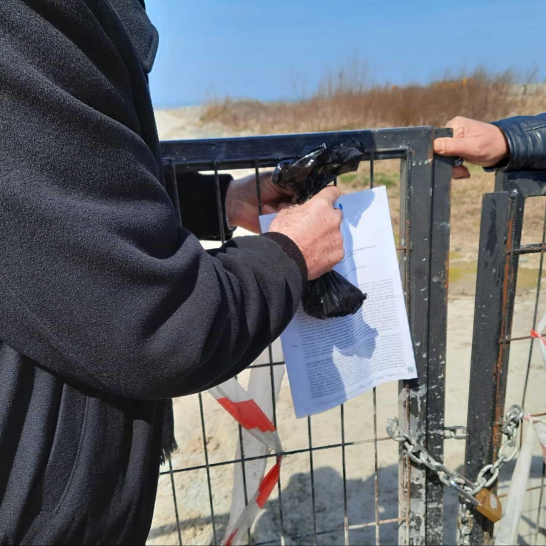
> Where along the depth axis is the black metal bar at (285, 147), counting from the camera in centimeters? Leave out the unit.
87.7
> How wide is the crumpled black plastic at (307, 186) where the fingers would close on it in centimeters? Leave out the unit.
8.8
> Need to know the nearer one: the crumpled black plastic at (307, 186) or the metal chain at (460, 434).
crumpled black plastic
